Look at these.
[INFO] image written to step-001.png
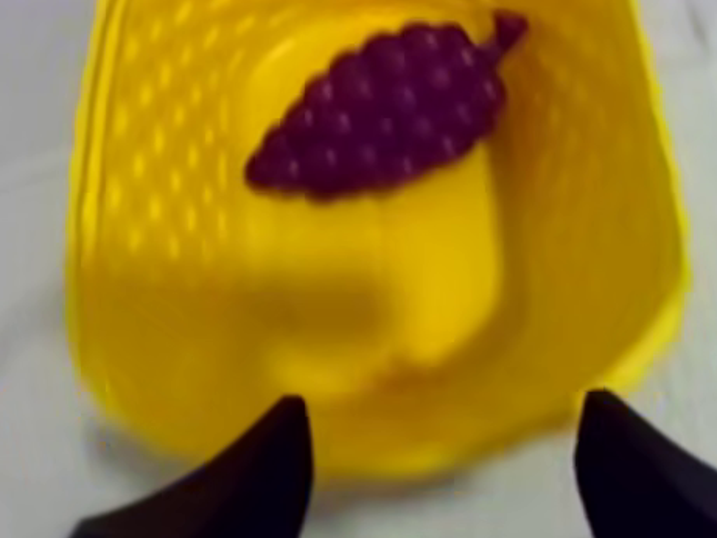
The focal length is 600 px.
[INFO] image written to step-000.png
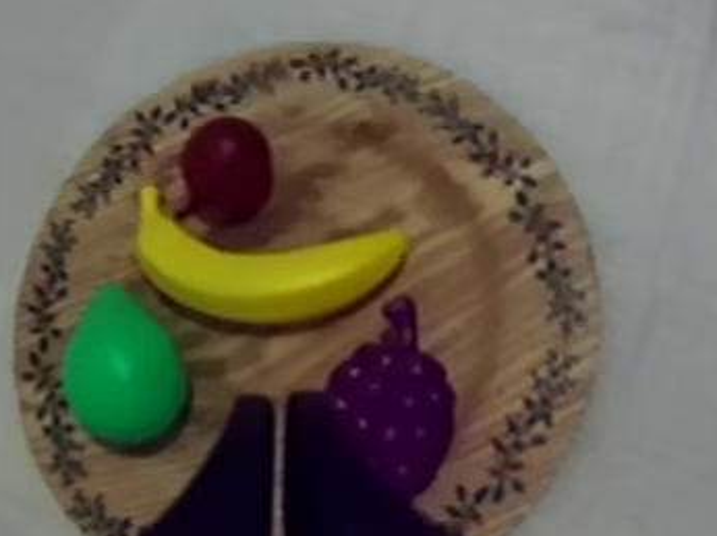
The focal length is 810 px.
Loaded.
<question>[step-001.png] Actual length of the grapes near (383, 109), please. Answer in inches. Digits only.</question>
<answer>5.0</answer>
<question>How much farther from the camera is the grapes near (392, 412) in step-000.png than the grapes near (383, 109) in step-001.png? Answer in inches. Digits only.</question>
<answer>4.7</answer>
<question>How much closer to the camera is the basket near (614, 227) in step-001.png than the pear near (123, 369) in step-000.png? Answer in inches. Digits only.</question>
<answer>7.6</answer>
